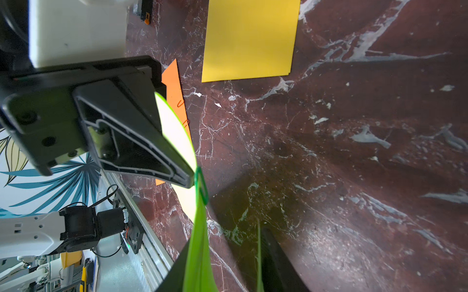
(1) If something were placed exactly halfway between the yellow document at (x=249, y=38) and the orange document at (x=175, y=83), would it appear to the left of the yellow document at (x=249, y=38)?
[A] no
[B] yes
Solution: [B]
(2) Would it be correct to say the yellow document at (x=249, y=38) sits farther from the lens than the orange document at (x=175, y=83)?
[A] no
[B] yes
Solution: [A]
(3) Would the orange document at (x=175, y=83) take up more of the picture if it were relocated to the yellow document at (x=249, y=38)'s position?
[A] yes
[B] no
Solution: [A]
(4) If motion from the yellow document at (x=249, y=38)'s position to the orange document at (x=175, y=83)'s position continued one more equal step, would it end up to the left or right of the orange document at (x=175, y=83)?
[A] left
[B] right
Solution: [A]
